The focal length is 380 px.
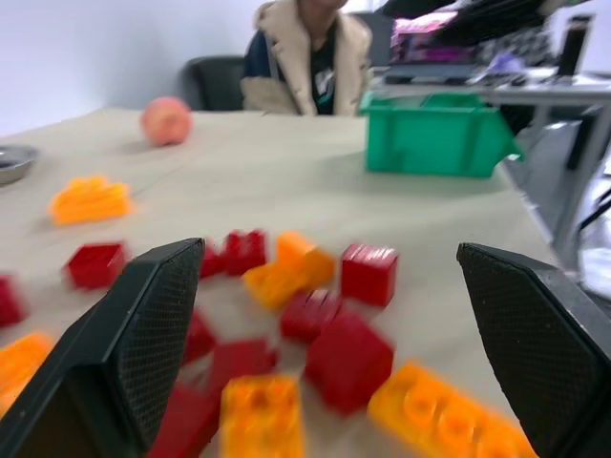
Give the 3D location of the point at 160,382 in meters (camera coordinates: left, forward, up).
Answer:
(0.028, 0.072, -0.029)

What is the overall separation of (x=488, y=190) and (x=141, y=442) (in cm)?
44.1

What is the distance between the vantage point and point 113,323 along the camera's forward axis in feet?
0.20

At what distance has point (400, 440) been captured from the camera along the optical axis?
15.7cm

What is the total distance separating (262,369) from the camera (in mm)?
181

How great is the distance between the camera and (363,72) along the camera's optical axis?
948 millimetres

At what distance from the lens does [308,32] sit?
91.7 cm

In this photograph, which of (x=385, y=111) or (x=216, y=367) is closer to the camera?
(x=216, y=367)

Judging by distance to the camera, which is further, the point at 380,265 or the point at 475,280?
the point at 380,265

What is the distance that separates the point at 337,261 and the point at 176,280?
0.715 feet

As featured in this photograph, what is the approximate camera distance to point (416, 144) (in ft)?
1.42

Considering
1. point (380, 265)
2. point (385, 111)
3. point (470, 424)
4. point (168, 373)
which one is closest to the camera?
point (168, 373)

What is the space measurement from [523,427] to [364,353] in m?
0.11

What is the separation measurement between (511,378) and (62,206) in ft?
1.26

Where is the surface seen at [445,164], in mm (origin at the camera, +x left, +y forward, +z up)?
(-162, 435, 76)

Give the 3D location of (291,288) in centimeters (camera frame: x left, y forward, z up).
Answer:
(0.9, 24.6, -3.8)

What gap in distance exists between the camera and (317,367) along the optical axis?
7.08 inches

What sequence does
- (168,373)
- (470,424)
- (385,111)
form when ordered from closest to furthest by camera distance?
1. (168,373)
2. (470,424)
3. (385,111)

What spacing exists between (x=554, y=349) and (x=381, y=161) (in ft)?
1.35

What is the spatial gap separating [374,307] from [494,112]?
0.899 feet

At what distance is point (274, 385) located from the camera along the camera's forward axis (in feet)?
0.54

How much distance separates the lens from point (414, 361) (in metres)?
0.21

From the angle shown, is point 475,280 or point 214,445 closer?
point 475,280
